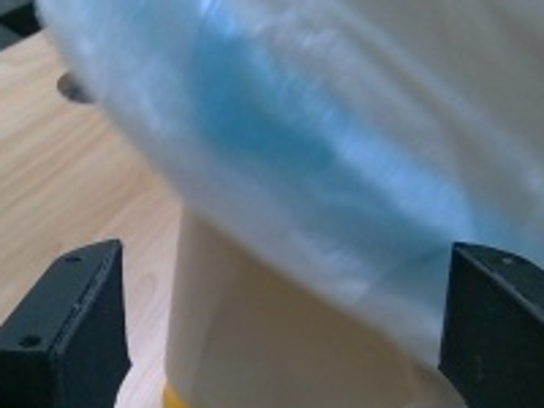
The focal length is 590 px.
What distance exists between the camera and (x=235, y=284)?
18.9 centimetres

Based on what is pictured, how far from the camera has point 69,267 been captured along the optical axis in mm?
91

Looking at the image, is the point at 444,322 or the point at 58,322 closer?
the point at 58,322

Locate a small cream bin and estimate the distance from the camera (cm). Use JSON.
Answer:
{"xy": [270, 374], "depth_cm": 20.9}

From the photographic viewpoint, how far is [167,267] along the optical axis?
39.6 cm

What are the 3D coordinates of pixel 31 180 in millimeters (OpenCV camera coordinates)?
(-175, -17, 420)

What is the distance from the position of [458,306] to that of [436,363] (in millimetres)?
18

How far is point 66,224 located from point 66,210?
1.3 cm

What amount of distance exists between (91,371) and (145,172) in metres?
0.385

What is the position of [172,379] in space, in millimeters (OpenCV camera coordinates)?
(-44, 78, 254)

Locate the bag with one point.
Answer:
(474, 102)

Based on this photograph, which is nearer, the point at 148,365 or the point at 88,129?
the point at 148,365

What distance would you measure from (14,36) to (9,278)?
1.483 m

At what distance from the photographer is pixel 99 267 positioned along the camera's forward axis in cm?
9.1

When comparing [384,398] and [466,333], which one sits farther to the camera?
[384,398]

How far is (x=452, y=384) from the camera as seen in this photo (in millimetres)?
99

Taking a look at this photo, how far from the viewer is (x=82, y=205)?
415 mm

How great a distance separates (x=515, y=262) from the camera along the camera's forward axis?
0.094 m

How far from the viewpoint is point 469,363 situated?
0.094 m
